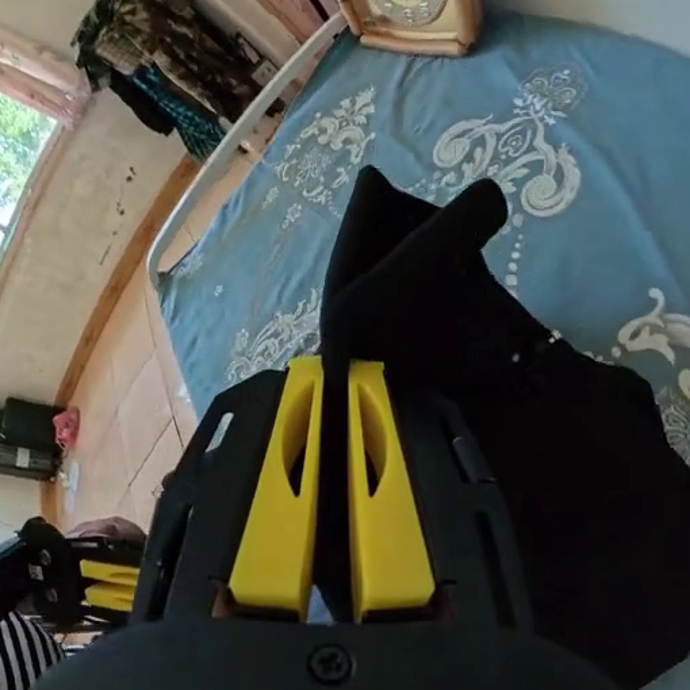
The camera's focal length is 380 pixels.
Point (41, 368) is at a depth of 2.722m.
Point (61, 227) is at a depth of 2.229m.
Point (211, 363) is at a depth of 0.685m.
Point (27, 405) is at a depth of 2.715m.
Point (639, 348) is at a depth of 0.295m.
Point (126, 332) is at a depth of 2.453m.
